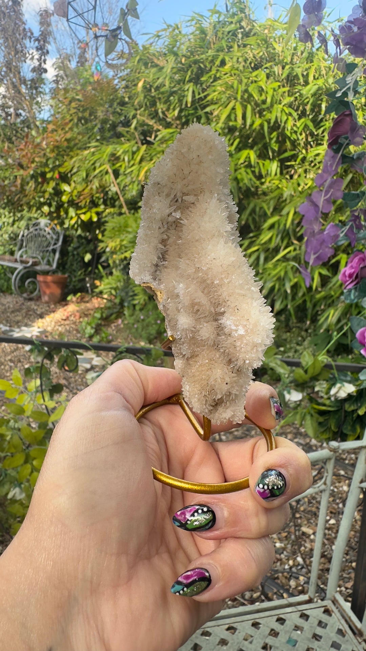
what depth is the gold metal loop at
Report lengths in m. About 0.221 metres.
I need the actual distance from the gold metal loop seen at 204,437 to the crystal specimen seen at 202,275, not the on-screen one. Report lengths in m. About 0.077 metres.
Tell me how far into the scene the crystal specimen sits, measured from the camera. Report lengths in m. About 0.182 metres.
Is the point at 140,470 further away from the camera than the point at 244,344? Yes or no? Yes.
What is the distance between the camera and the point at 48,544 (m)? About 0.201 metres.
